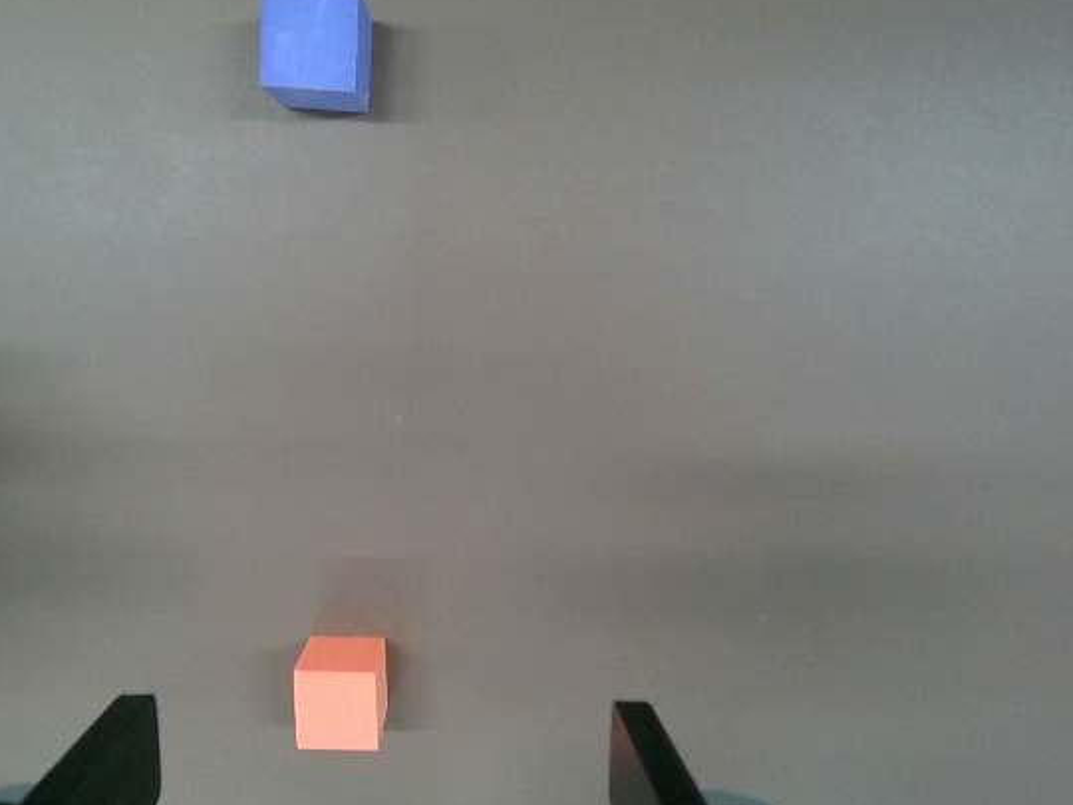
Q: If you ran np.flipud on the photo, which side would the orange block seen at [338, 680] appear on, right or left?
A: Left
Q: With 12 o'clock as straight ahead, which is closer to the direction of the orange block seen at [338, 680] for a viewer at the camera looking where it looks: 3 o'clock or 9 o'clock?
A: 9 o'clock
